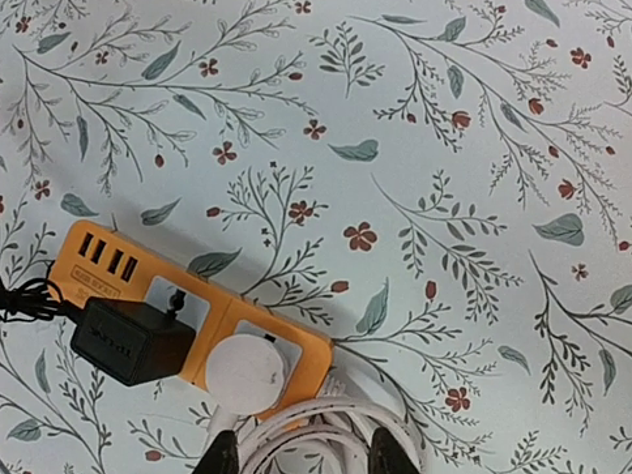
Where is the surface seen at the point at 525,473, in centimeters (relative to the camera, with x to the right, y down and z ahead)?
(12.1, 13.6, 21.2)

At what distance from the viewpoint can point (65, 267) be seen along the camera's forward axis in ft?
0.715

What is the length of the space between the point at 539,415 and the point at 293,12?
29.4cm

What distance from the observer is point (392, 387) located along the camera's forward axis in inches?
8.96

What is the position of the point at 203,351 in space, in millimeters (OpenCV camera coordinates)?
(-54, 55, 205)

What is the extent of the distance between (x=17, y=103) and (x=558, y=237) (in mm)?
385

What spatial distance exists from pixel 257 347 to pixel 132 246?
0.088m

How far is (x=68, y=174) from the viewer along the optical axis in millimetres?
262

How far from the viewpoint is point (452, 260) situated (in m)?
0.237

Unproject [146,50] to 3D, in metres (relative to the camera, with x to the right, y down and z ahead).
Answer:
(-0.117, -0.129, 0.275)

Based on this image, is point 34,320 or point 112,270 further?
point 34,320

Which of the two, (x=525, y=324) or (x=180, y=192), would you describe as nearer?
(x=525, y=324)

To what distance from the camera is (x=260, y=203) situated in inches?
9.83

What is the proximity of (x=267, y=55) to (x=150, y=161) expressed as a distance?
99 millimetres

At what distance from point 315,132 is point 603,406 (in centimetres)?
24.0

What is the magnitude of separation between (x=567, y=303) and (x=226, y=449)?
0.217 metres

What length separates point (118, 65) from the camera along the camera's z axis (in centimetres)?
27.4

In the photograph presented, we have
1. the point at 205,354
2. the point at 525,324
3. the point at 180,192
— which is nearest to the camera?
the point at 205,354

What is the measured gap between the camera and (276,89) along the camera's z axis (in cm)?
26.2

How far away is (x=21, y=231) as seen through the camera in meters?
0.257

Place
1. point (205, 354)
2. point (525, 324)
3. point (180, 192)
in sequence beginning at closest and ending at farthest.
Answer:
point (205, 354), point (525, 324), point (180, 192)

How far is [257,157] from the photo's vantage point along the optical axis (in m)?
0.255

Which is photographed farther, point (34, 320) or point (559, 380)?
point (34, 320)
